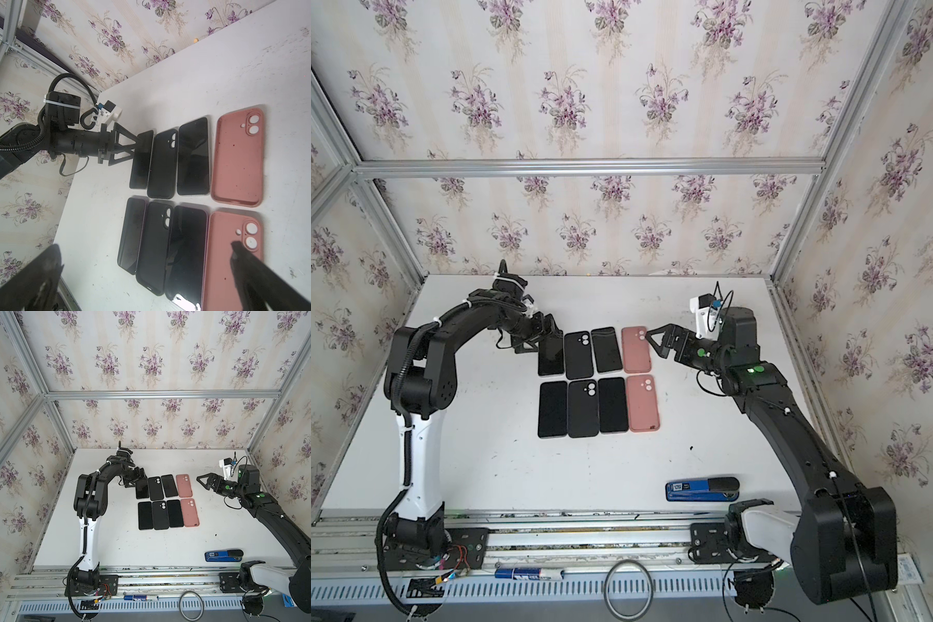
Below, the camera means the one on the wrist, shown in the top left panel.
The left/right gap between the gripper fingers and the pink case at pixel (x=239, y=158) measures 0.160 meters to the right.
